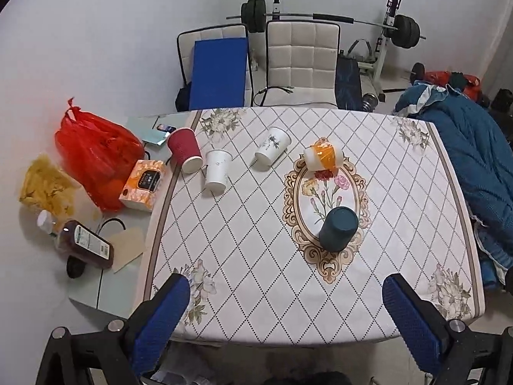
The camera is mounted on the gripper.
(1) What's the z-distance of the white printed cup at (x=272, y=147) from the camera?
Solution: 58.2 centimetres
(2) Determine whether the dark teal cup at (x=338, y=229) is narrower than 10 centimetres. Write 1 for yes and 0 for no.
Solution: 1
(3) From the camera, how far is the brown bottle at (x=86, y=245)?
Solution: 38.6 centimetres
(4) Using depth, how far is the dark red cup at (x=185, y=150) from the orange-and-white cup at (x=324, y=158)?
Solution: 35.4 centimetres
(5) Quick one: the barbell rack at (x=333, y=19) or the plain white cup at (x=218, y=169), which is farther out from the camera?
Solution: the barbell rack
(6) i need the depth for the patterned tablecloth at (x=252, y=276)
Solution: 48.3 centimetres
